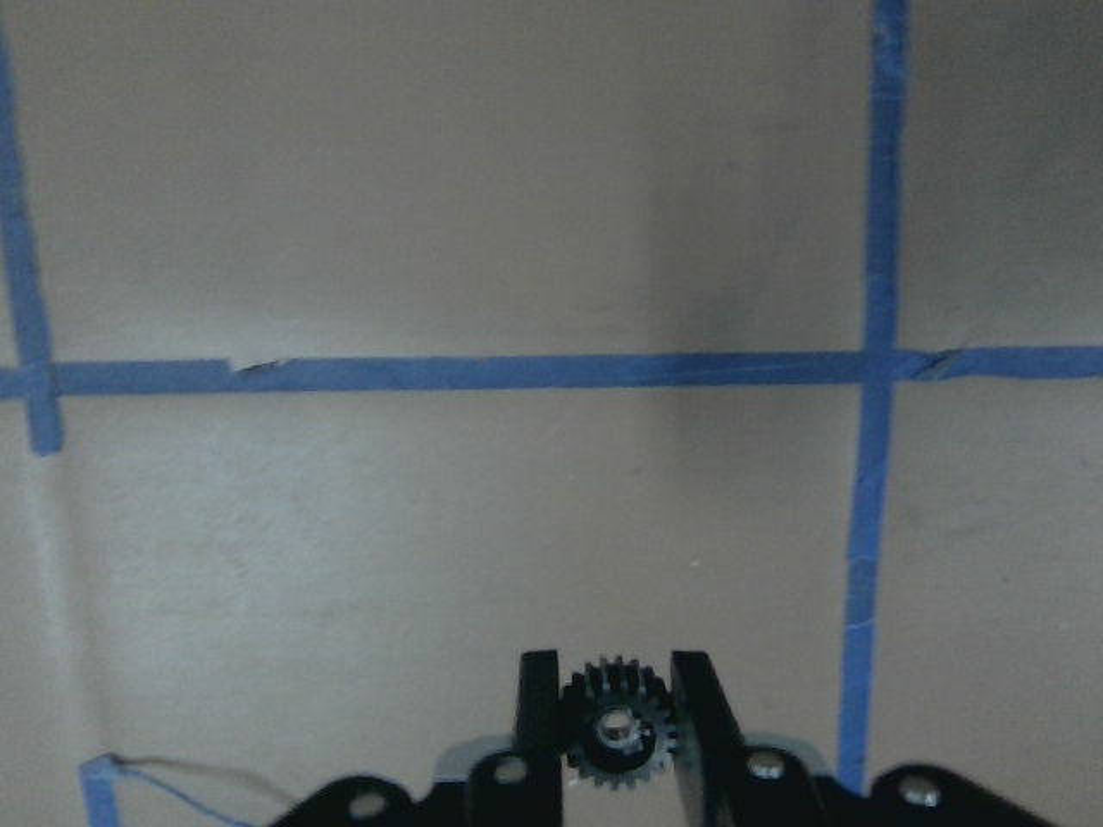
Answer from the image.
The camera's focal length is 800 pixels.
Q: Quick one: depth of the bearing gear near (614, 702)?
A: 13.8 cm
Q: Width of the bearing gear near (614, 702) please.
A: 1.7 cm
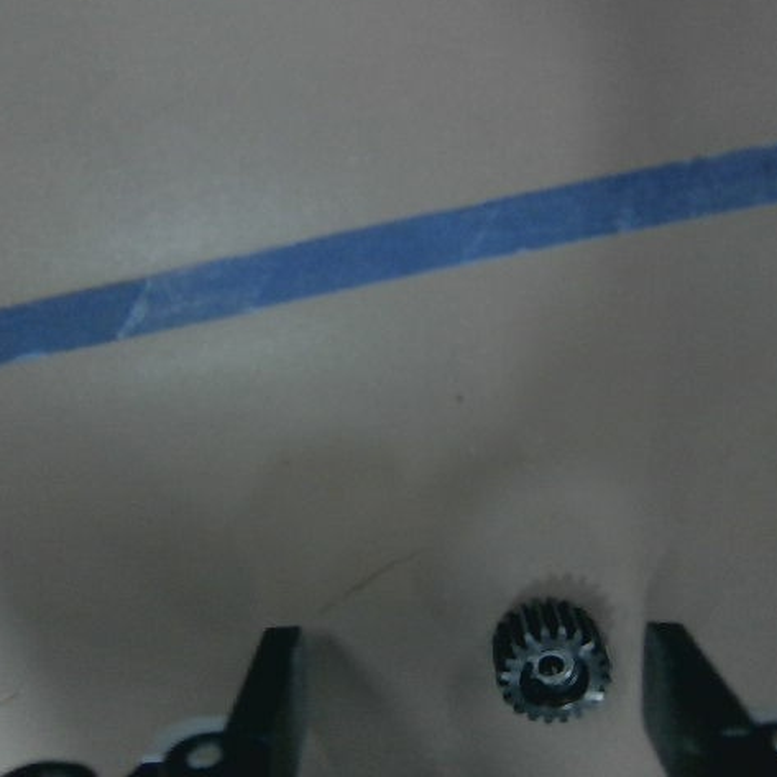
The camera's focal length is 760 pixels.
Q: Quick one: depth of the bearing gear near (547, 646)?
A: 14.9 cm
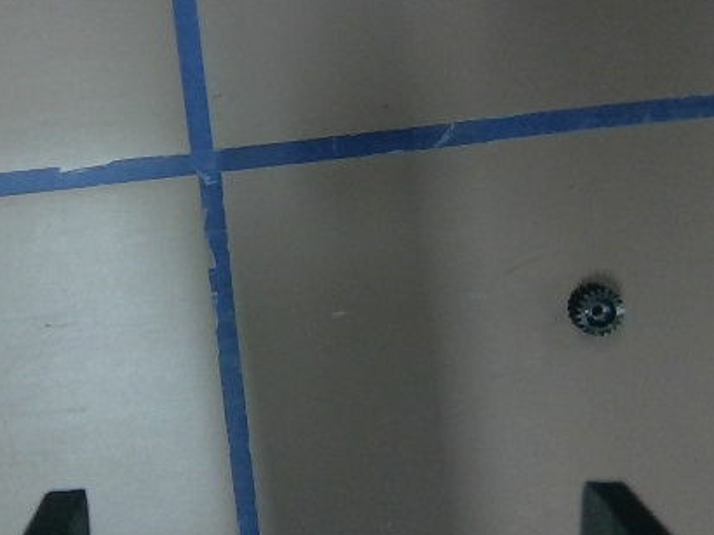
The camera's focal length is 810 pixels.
Q: Quick one: depth of the small black bearing gear near (598, 311)?
A: 36.1 cm
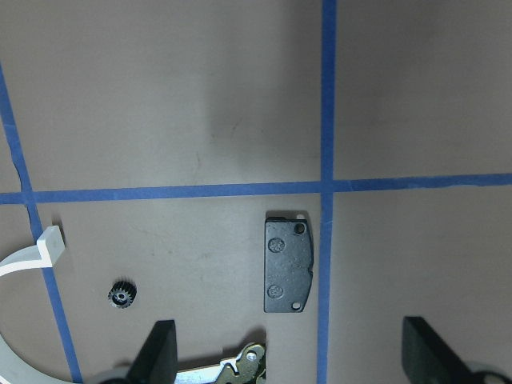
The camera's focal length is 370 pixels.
Q: Quick one: depth of the small black bearing gear near (122, 295)?
A: 32.7 cm
